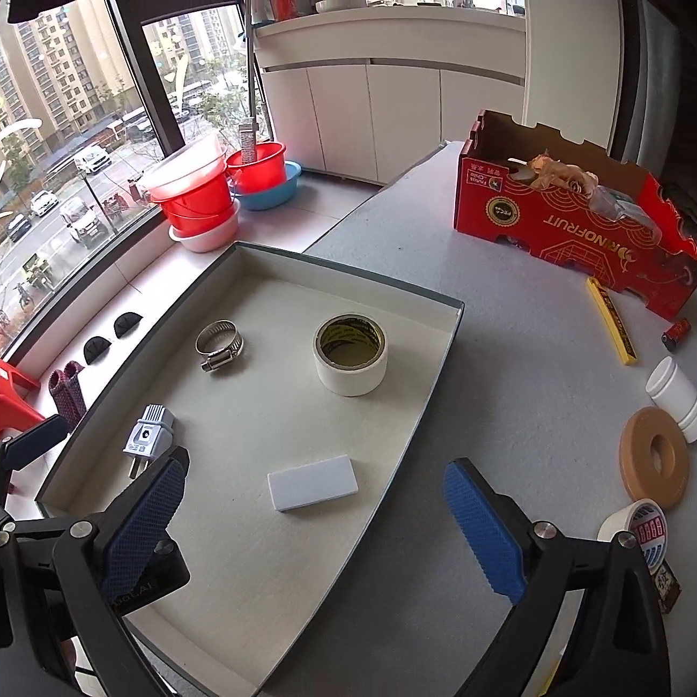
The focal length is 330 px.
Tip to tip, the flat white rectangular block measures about 49 millimeters.
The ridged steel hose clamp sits 252 millimeters from the camera.
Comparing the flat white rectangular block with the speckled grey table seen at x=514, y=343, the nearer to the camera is the flat white rectangular block.
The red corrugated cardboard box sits 211 millimeters from the camera.
